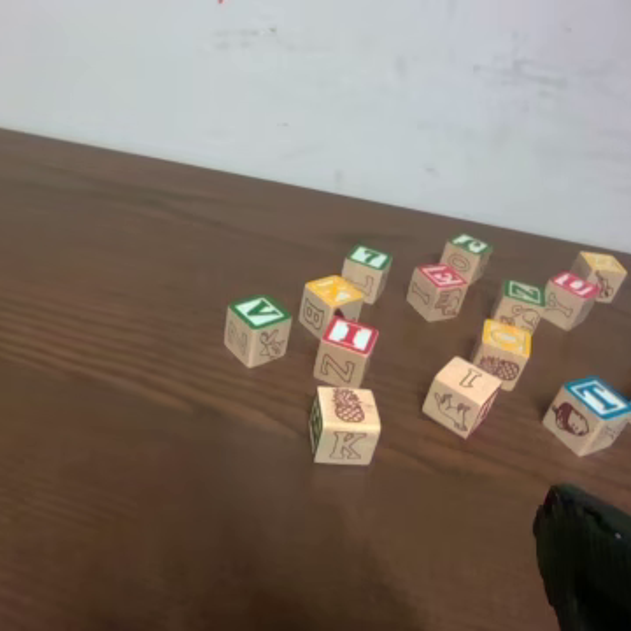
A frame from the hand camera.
[request] distance the block at (344, 421) and the cube at (589, 412)
[reply] about 0.145 m
[request] To pick up the block at (344, 421), how wide is it across?
[reply] about 0.034 m
[request] Judging by the image, how wide do you think the cube at (589, 412) is?
[reply] about 0.041 m
[request] please estimate depth for the block at (344, 421)
[reply] about 0.287 m
